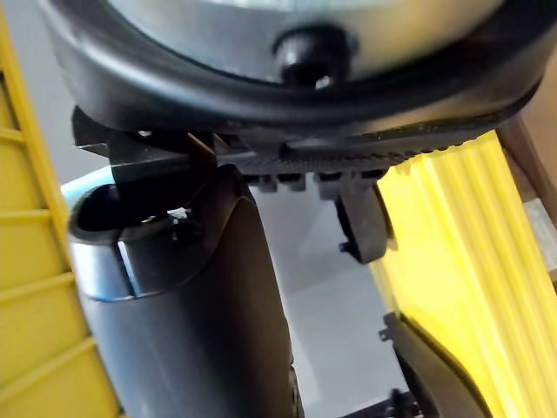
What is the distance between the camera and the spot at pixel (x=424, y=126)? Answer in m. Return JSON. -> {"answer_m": 0.060}
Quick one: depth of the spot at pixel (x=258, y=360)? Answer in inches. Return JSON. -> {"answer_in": 2.9}
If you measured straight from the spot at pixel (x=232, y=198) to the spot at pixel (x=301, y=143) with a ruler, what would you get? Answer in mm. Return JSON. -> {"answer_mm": 24}
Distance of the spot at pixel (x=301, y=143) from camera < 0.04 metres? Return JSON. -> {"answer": false}
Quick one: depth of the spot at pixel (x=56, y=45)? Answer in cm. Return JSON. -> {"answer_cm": 5.3}
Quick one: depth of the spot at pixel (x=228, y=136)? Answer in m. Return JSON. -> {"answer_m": 0.069}
